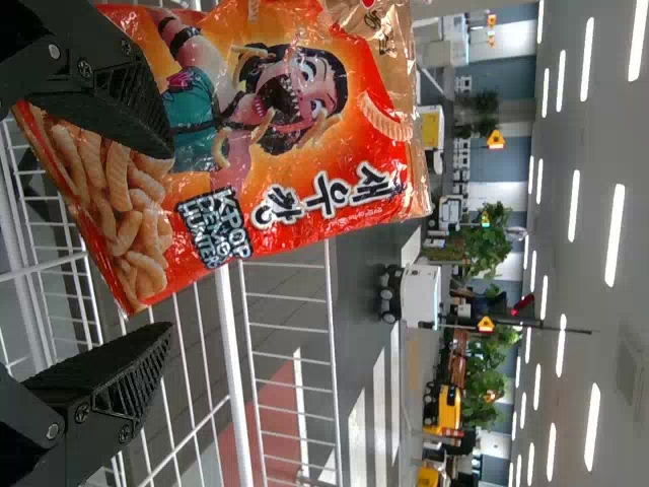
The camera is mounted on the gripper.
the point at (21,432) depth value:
8.8cm
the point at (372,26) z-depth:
21.6cm
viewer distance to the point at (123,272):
22.6cm
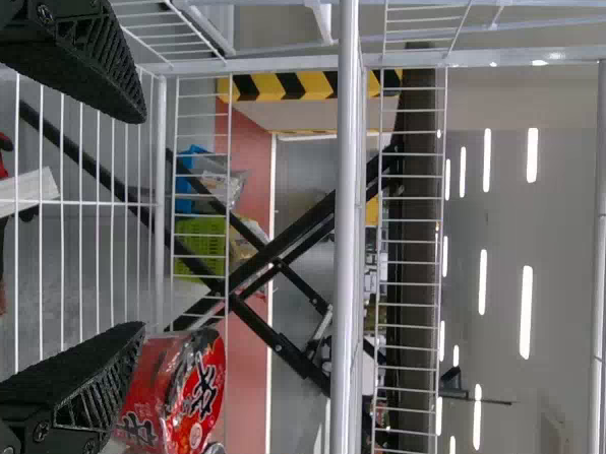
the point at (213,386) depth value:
46.6cm
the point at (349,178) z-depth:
24.3cm
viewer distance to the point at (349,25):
23.9cm
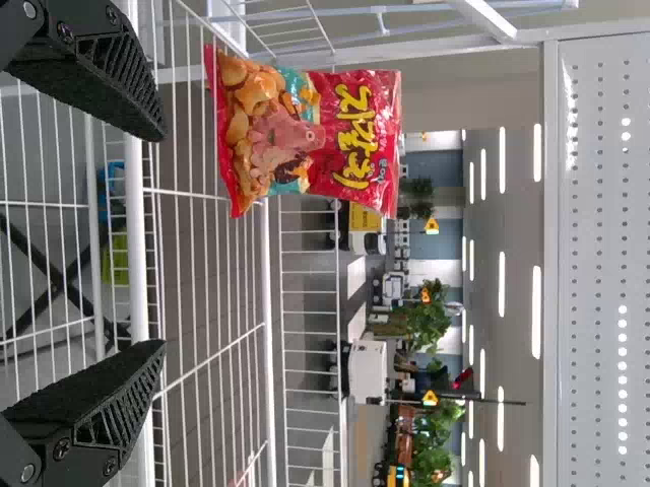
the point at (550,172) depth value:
45.1cm
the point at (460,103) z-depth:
163.3cm
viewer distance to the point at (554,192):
45.1cm
